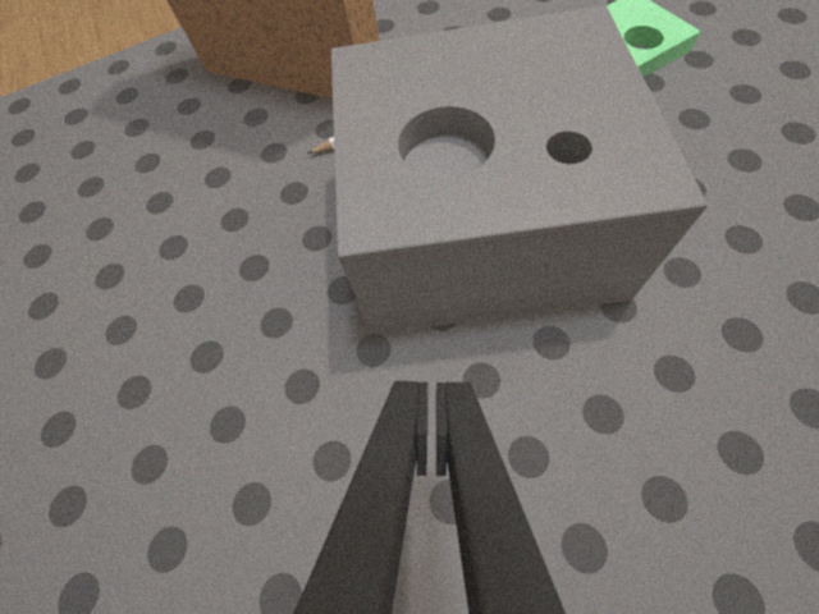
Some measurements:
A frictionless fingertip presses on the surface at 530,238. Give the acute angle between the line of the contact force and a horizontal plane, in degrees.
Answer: 0°
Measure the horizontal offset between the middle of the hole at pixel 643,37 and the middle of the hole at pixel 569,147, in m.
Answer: 0.172 meters
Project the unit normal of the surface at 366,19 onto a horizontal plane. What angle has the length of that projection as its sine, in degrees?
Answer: 90°
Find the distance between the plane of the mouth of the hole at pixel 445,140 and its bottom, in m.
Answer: 0.016 meters
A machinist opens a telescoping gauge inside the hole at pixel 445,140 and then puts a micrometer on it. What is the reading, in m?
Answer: 0.039 meters
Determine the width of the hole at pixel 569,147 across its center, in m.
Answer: 0.017 meters
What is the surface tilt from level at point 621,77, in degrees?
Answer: 0°
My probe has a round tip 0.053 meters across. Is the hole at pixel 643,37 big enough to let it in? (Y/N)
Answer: N
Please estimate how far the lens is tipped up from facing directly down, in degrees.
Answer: 26°
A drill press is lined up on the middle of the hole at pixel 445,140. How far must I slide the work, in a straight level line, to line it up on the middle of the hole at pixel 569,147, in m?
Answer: 0.048 meters
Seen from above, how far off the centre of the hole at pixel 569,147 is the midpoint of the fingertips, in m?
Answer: 0.116 meters
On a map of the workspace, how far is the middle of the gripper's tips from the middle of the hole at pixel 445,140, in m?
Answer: 0.111 meters
